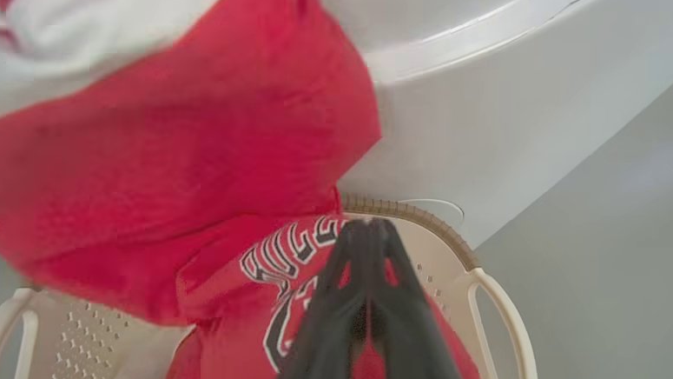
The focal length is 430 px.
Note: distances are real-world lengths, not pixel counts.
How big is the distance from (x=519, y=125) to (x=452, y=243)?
0.10 meters

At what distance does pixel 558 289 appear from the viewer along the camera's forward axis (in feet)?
1.74

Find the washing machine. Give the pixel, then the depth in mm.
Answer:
(550, 32), 213 mm

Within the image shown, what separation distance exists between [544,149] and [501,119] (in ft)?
0.21

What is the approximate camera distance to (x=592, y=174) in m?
0.66

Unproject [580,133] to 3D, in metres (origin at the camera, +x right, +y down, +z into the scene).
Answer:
(0.179, -0.041, 0.294)

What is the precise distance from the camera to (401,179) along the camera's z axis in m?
0.32

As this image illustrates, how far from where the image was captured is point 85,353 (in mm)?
295

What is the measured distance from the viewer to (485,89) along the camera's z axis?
245mm

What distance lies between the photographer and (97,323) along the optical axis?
297 mm

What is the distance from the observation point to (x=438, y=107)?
25.5cm

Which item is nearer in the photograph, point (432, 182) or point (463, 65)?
point (463, 65)

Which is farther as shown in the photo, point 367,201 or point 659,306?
point 659,306

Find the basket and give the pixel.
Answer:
(506, 327)

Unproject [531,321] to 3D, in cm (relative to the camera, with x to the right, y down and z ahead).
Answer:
(23.8, 16.1, 49.3)

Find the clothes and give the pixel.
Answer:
(158, 146)

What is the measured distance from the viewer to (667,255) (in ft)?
2.01

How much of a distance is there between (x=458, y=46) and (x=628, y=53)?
0.10 meters

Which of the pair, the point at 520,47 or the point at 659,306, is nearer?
the point at 520,47

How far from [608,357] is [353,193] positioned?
419 millimetres
